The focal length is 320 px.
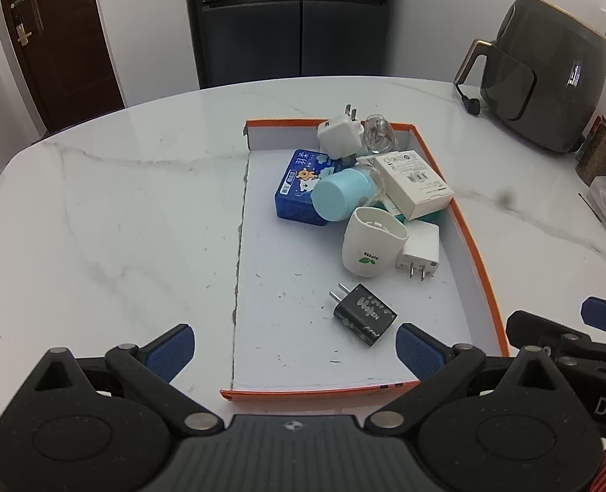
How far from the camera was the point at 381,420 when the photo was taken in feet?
0.195

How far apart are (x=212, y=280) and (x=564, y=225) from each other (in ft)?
1.661

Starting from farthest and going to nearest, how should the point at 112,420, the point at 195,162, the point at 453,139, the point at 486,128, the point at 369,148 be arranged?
1. the point at 486,128
2. the point at 453,139
3. the point at 195,162
4. the point at 369,148
5. the point at 112,420

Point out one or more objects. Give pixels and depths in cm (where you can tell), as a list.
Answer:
- dark air fryer (542, 77)
- white carton (415, 182): 30.4 cm
- blue cylinder (339, 195): 27.3 cm
- white cube charger (339, 136): 32.9 cm
- black charger (363, 313): 25.8 cm
- orange-rimmed box lid (479, 262): 26.3 cm

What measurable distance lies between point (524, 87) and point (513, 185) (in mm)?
208

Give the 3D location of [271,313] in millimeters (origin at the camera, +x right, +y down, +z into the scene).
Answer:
(-28, 60, 279)

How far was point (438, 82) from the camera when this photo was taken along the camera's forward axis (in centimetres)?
62.8

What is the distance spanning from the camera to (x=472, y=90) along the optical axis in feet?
1.935

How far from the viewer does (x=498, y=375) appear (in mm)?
81

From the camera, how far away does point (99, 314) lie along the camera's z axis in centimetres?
26.9

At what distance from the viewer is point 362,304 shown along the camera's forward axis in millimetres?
263

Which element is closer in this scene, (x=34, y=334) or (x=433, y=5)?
(x=34, y=334)

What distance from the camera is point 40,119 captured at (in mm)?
1661

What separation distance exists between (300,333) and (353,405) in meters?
0.078

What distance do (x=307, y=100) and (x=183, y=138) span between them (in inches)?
8.88

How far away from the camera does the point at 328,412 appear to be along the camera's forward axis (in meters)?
0.227

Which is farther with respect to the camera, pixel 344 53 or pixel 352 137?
pixel 344 53

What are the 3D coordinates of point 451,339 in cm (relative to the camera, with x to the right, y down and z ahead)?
(14.0, 8.6, 26.3)
